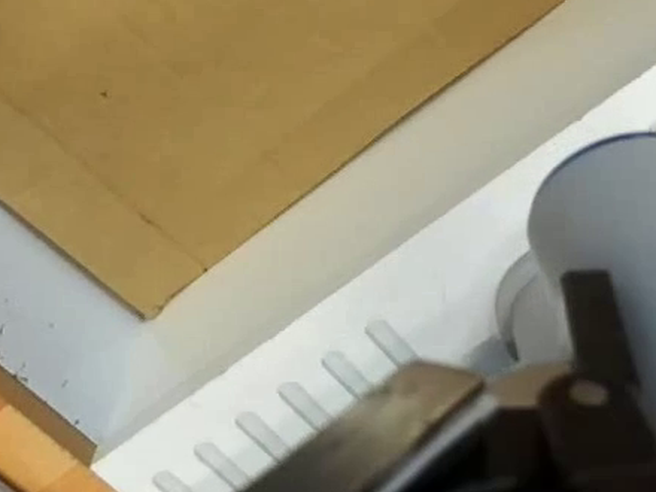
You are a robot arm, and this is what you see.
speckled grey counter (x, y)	Speckled grey counter not found.
